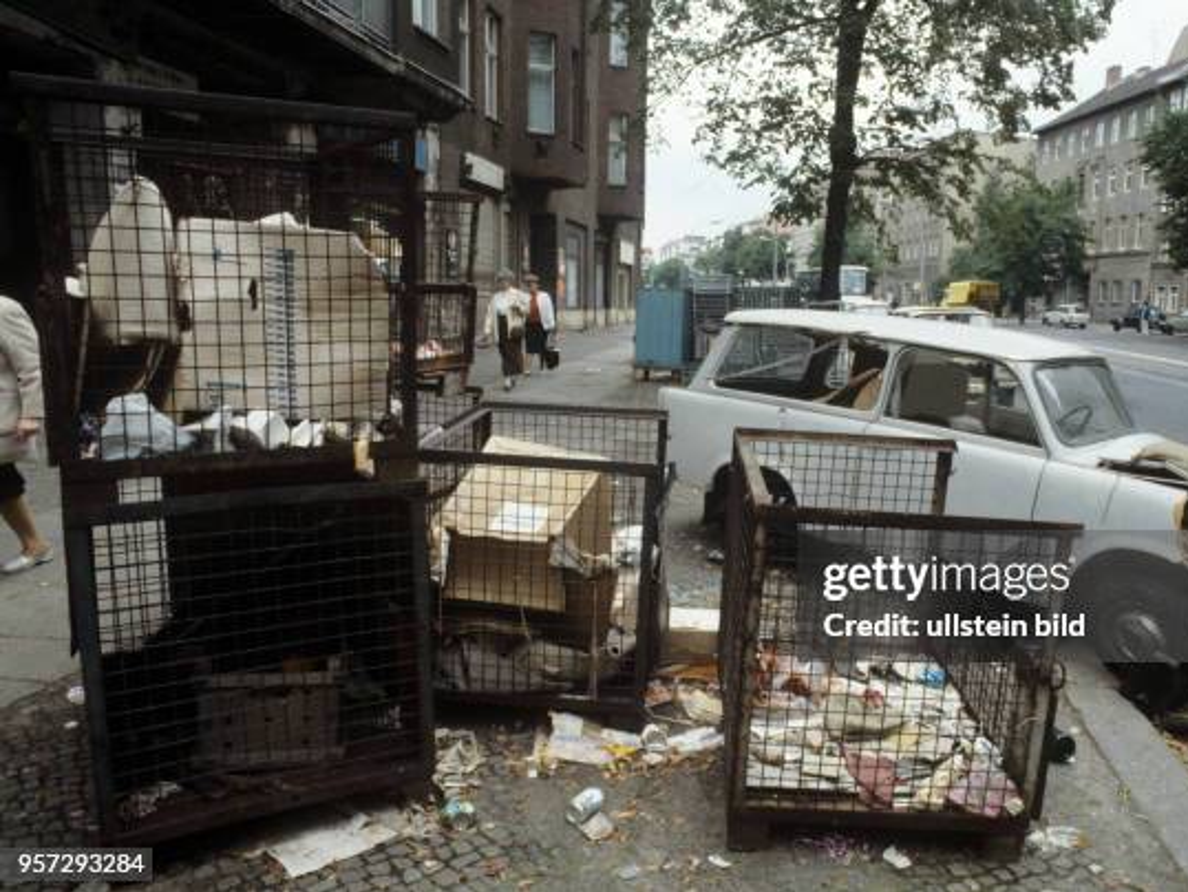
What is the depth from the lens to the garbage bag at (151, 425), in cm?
272.3
